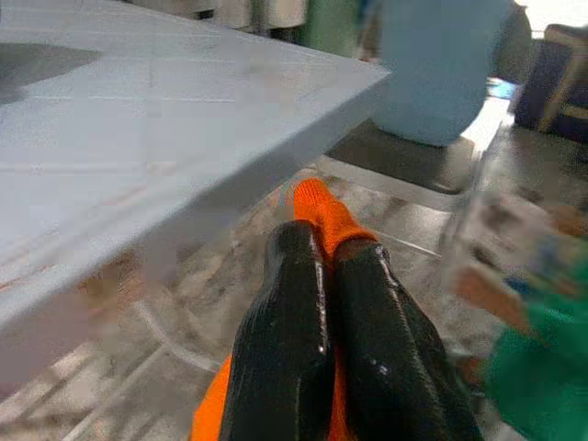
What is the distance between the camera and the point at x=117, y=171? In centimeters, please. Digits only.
23.9

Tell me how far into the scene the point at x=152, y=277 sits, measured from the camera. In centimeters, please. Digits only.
21.4

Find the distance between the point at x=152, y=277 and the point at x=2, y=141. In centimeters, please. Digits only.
15.9

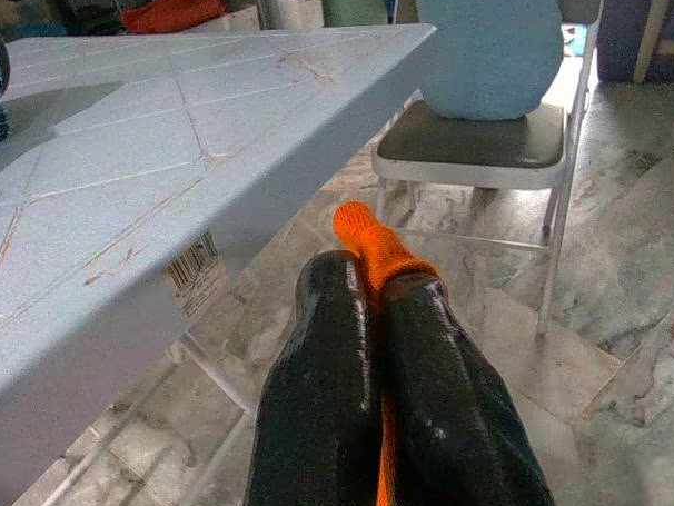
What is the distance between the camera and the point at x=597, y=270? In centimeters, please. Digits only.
106.8

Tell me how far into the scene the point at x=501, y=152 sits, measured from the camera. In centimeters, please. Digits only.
83.6

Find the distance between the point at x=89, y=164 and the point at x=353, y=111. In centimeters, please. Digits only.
18.2

